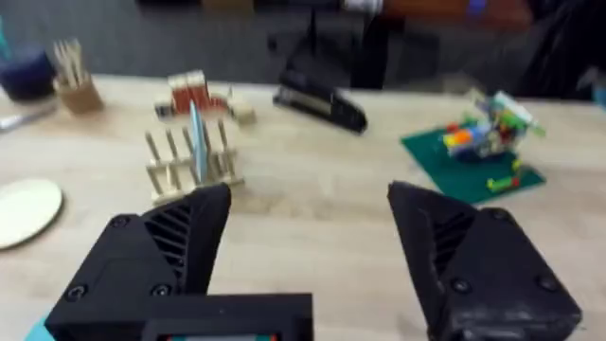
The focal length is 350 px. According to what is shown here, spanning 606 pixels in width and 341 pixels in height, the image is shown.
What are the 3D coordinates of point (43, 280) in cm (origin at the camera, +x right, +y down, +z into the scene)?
(-31.2, 13.6, 40.8)

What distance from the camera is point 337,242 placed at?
444mm

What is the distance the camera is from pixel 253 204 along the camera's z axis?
48.6cm

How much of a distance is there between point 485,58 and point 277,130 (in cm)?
240.4

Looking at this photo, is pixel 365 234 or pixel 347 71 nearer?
pixel 365 234

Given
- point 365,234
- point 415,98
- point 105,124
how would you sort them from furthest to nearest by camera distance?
point 415,98
point 105,124
point 365,234

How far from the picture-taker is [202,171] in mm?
448

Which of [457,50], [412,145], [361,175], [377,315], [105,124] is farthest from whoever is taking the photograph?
[457,50]

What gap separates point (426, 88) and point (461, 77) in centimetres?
27.4

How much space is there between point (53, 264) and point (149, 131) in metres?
0.254

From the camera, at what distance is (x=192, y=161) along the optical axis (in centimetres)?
51.0

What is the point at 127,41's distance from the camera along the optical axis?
268.8 cm

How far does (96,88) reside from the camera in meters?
0.687

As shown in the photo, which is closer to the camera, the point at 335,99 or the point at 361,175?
the point at 361,175

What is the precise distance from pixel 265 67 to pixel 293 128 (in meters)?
1.934

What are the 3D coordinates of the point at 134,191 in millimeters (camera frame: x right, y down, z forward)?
(-250, 38, 502)

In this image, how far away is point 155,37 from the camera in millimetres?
2739

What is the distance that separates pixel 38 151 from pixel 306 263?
0.478 m

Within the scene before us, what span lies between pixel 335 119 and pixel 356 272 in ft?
0.907

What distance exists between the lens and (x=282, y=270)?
16.44 inches

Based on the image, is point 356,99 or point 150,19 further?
point 150,19

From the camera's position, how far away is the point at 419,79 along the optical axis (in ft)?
7.499

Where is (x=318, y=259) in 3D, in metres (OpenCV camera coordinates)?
(0.014, 0.116, 0.428)
